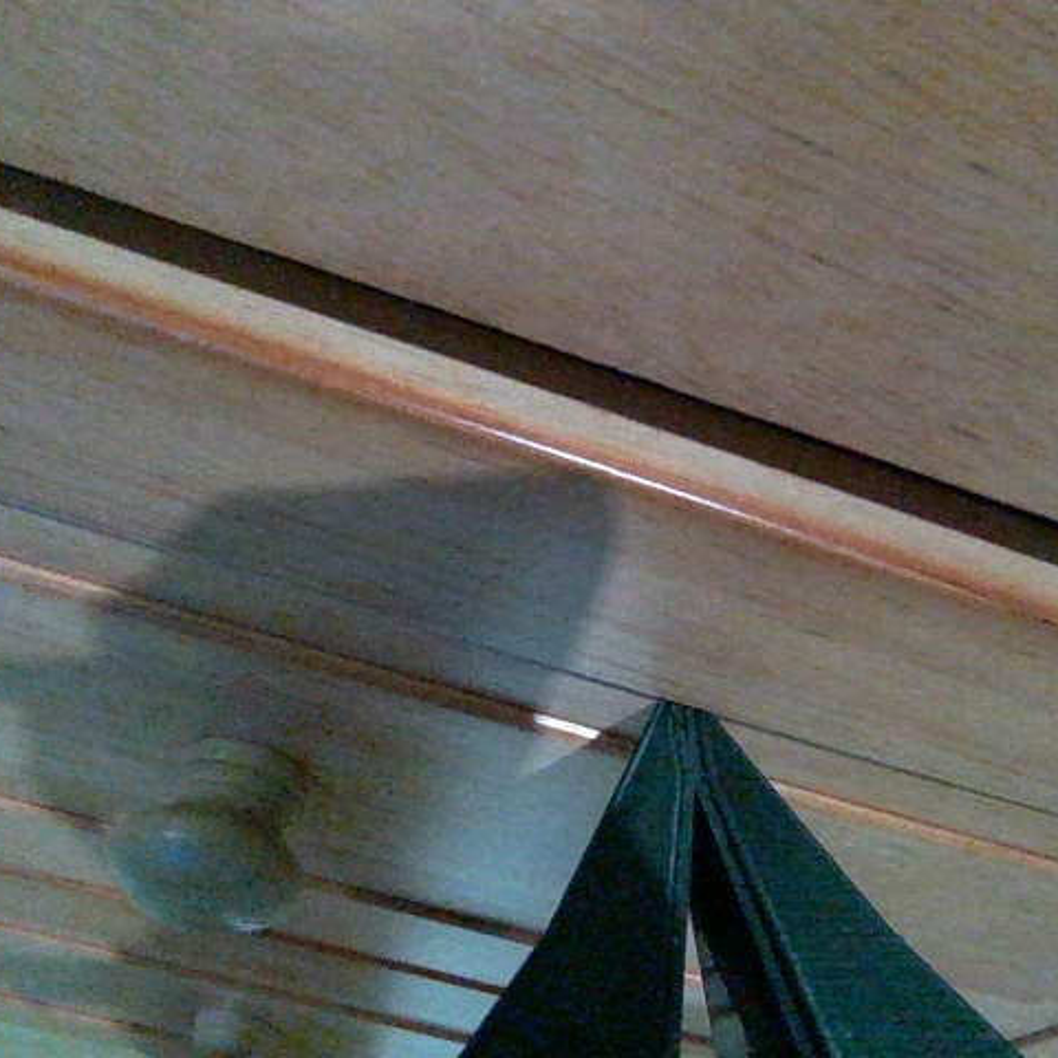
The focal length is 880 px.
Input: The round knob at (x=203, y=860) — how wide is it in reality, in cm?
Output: 1.9cm
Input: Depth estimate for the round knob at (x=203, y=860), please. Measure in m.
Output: 0.103m
